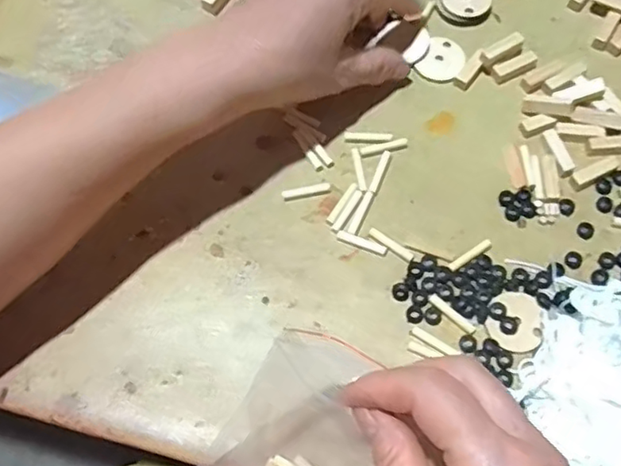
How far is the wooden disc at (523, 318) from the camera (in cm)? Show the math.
Opposite edges: (513, 292), (513, 354)
Physical size: about 3.4 cm
Apparent size = 354 - 292 = 62 px
Focal length: about 600 px
Distance from the camera = focal length * physical size / apparent size = 600 * 3.4 / 62 = 32.9 cm
